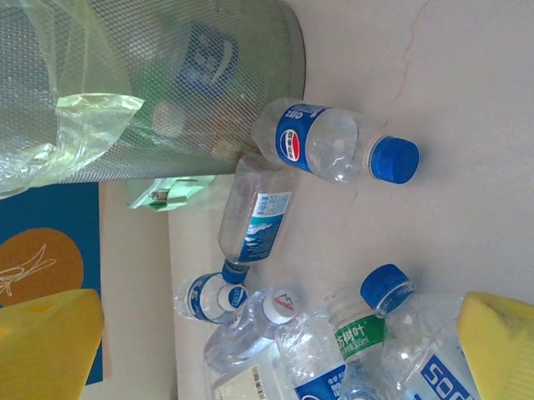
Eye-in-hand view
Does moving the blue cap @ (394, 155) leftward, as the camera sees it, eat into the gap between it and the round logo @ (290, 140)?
yes
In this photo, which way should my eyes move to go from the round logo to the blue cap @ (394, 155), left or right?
right
